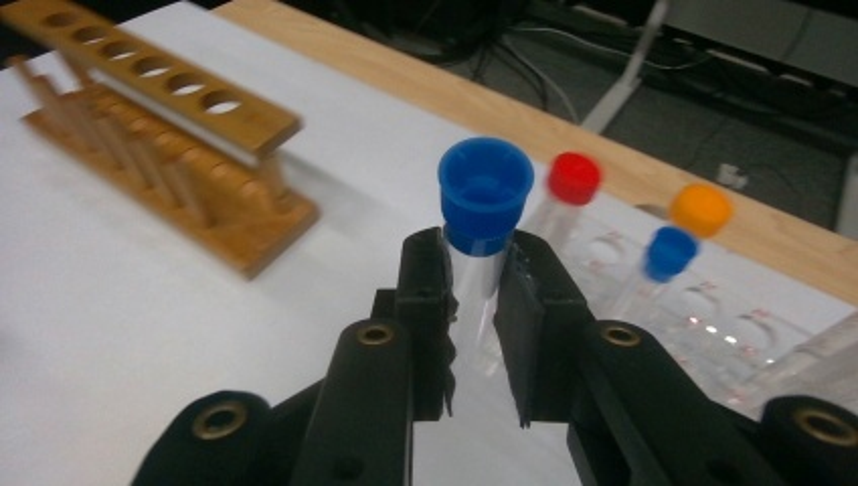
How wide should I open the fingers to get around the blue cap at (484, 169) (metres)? 0.013 m
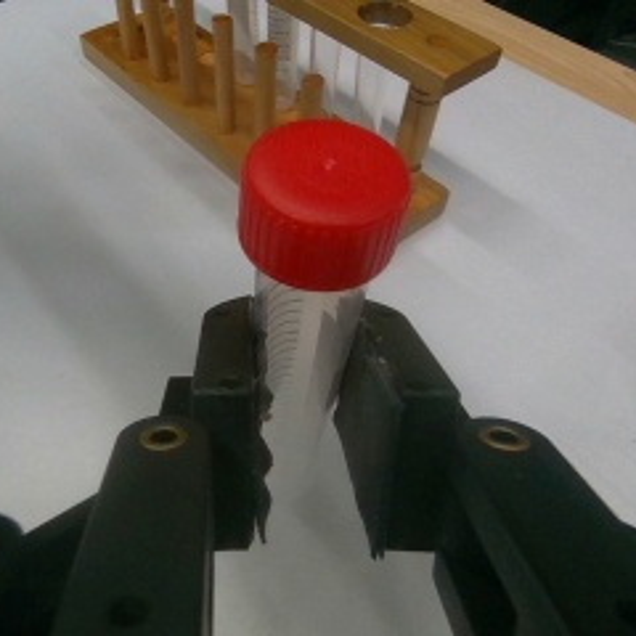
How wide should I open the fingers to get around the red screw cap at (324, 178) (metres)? 0.016 m
